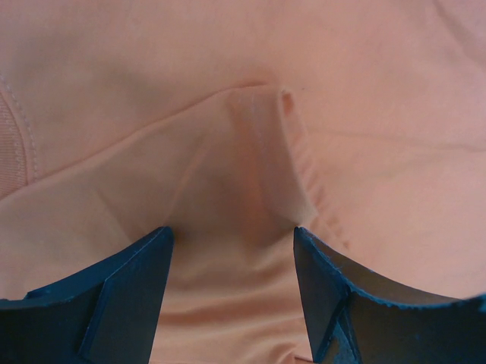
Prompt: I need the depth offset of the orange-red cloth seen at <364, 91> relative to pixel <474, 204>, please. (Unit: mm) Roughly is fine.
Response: Roughly -39 mm.

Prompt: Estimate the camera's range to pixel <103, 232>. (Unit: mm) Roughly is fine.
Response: It's roughly 144 mm from the lens.

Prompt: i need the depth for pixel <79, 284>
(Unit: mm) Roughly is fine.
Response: Close to 79 mm.

